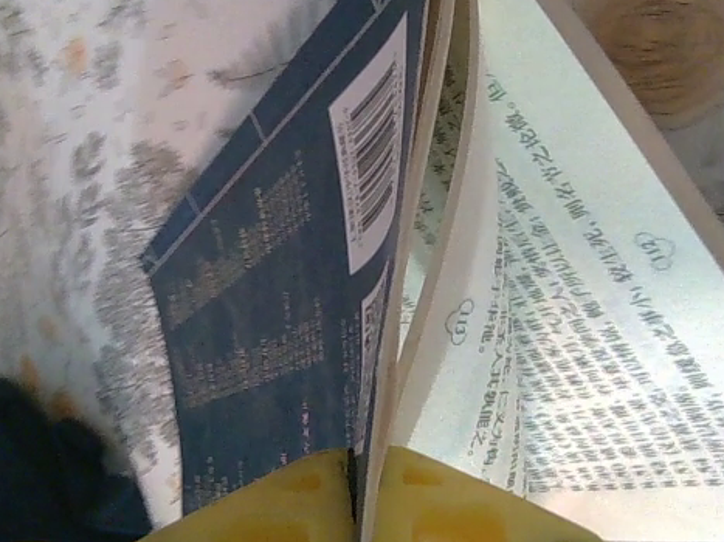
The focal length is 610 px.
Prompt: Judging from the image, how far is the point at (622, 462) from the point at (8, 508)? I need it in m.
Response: 0.278

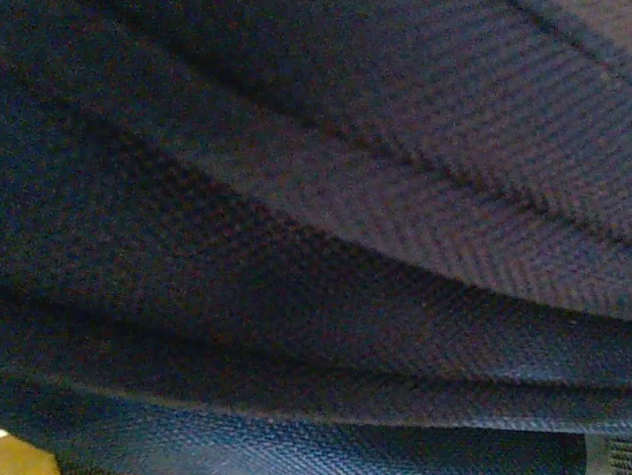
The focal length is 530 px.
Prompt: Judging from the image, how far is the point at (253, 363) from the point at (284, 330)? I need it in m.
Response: 0.005

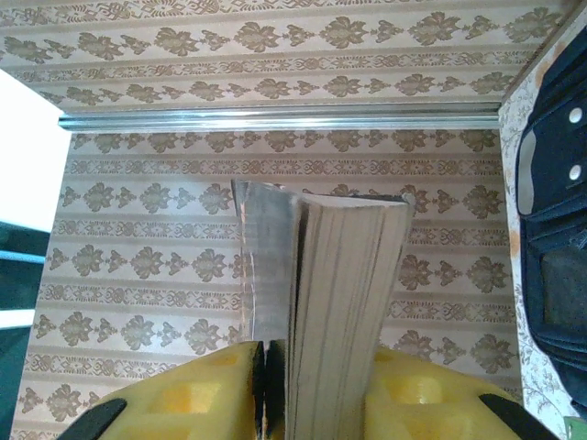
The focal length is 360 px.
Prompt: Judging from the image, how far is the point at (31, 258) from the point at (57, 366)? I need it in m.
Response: 1.858

